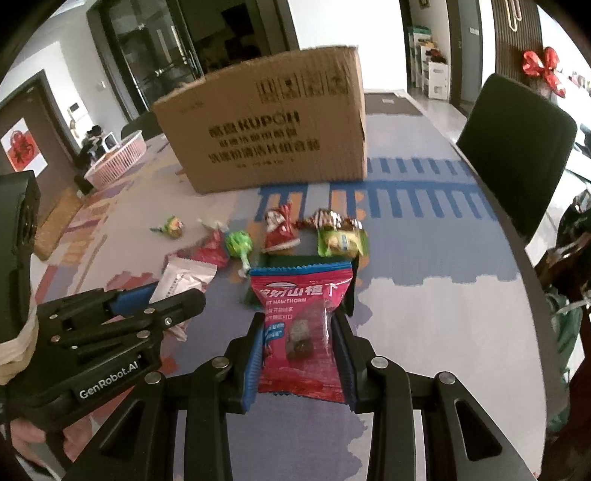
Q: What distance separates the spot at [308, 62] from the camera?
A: 15.6cm
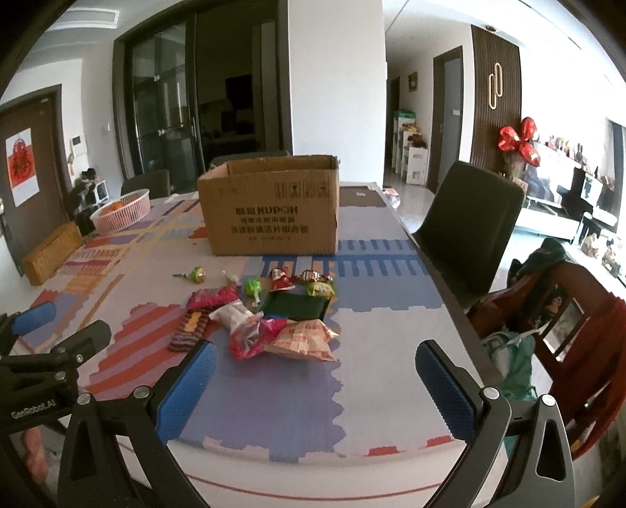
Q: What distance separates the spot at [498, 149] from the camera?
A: 180.4cm
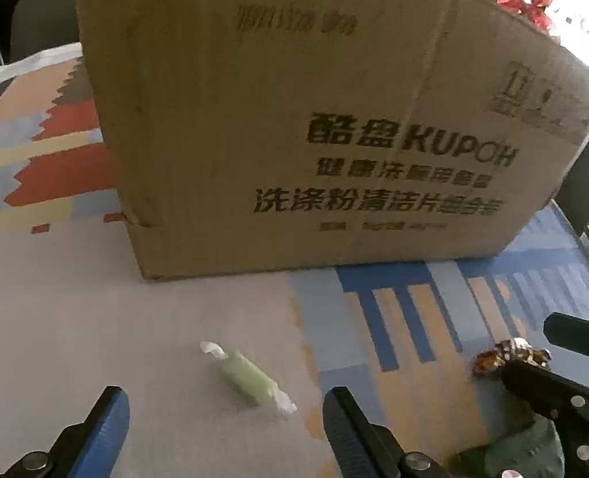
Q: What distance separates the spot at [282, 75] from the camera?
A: 9.7cm
